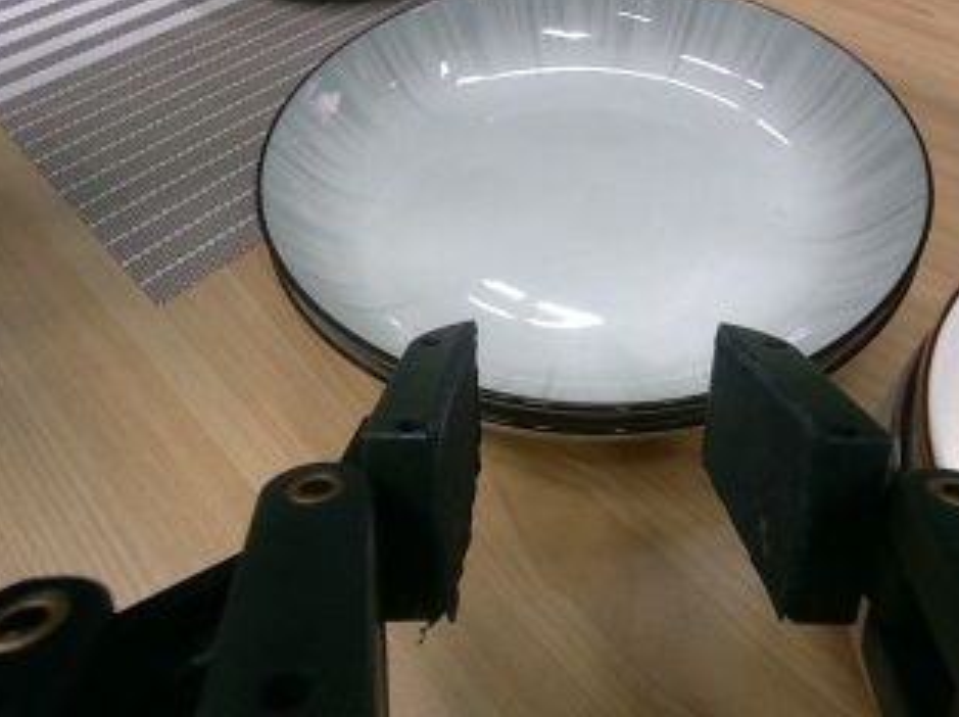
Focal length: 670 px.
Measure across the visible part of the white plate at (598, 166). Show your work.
Physical span: about 16.6 cm
Opposite edges: (261, 206), (929, 206)
Apparent span = 929 - 261 = 668 px
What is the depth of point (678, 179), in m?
0.21
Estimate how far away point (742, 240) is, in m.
0.20
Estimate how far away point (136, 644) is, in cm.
6.1
